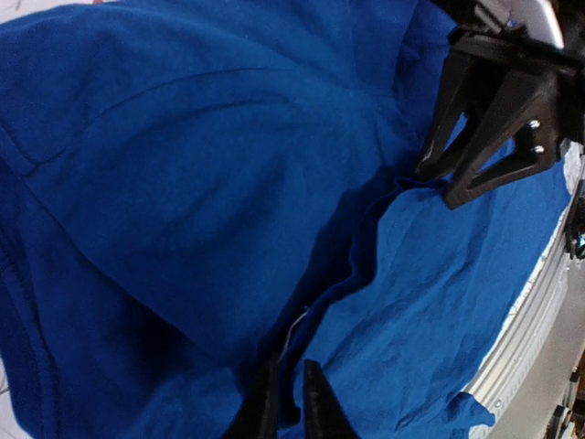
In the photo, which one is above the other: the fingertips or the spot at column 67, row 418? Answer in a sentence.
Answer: The fingertips appear above the spot at column 67, row 418 in the photo.
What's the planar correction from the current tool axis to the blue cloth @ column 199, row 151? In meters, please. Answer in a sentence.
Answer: To center the blue cloth @ column 199, row 151 on the tool axis, the gripper moves 0.039 m to the left and 0.057 m up.
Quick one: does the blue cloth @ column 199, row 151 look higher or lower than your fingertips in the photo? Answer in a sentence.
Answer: The blue cloth @ column 199, row 151 is higher in the photo.
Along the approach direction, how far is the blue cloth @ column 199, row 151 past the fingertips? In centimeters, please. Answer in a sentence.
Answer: The approach-axis offset between the TCP and the blue cloth @ column 199, row 151 is 6.5 cm.
